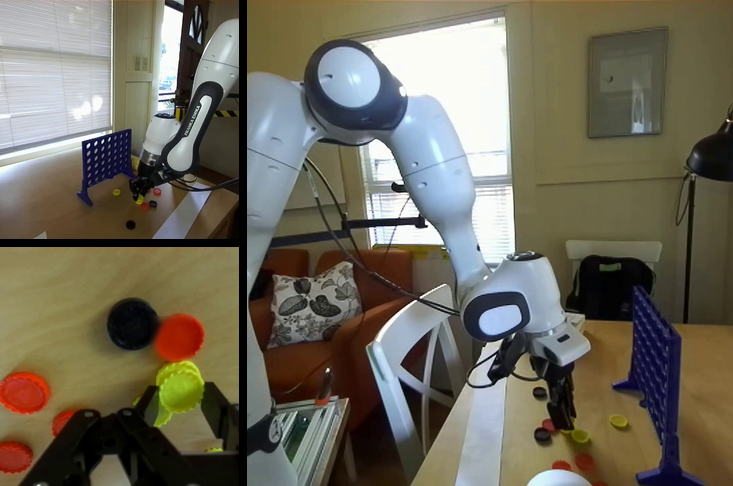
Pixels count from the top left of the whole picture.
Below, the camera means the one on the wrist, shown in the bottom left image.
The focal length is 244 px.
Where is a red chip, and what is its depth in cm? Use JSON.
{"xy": [180, 338], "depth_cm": 16.0}
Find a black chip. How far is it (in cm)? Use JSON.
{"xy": [132, 324], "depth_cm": 14.8}
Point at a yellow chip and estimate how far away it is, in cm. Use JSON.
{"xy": [182, 392], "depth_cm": 16.6}
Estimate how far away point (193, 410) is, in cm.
20.5
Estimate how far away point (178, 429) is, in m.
0.22
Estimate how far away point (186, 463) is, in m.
0.08
